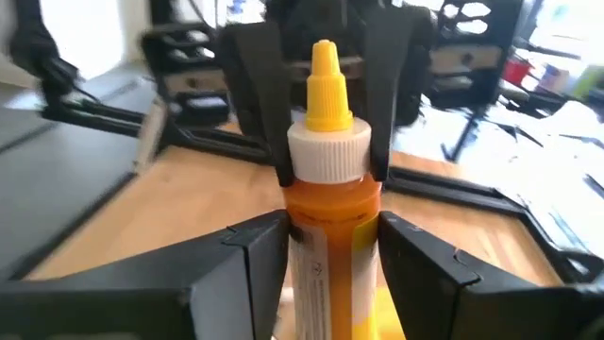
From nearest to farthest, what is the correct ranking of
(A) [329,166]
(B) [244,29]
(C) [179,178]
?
1. (A) [329,166]
2. (B) [244,29]
3. (C) [179,178]

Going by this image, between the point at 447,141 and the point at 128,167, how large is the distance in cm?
282.0

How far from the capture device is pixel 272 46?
0.418 feet

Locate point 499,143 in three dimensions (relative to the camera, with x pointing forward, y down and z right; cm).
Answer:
(307.1, -28.2, 194.1)

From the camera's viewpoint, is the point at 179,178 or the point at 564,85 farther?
the point at 564,85

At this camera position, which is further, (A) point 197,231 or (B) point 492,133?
(B) point 492,133

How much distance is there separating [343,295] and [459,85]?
0.435 feet

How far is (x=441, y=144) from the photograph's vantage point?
2.78m

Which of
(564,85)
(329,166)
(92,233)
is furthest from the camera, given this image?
(564,85)

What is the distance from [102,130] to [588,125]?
3.89 m

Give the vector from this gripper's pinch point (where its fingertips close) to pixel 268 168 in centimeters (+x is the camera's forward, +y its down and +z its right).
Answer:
(50.6, -2.3, -9.0)

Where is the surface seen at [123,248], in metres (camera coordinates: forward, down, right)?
(0.402, 0.103, -0.246)

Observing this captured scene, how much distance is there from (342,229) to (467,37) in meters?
0.12

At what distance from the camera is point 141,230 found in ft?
1.42

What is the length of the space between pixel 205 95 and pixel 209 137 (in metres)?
0.50

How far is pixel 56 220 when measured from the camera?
1.391 feet

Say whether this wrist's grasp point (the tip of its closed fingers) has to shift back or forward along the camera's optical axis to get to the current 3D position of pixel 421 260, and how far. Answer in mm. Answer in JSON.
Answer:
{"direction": "back", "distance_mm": 36}

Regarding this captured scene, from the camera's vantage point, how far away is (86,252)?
15.33 inches

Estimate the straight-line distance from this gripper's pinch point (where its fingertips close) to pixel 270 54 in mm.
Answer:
74

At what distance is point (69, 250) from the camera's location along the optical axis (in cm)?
38.7

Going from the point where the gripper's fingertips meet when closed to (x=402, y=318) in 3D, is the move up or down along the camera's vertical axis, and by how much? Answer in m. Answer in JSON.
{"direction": "down", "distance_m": 0.023}

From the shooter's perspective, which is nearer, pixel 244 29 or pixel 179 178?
pixel 244 29

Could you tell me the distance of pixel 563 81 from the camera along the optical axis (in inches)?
74.84

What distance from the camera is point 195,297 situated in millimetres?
38

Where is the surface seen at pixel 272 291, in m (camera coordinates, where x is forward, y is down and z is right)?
(0.080, 0.032, -0.009)

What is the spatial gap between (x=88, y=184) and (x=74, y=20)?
126.64 inches

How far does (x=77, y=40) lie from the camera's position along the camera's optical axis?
2.85 metres
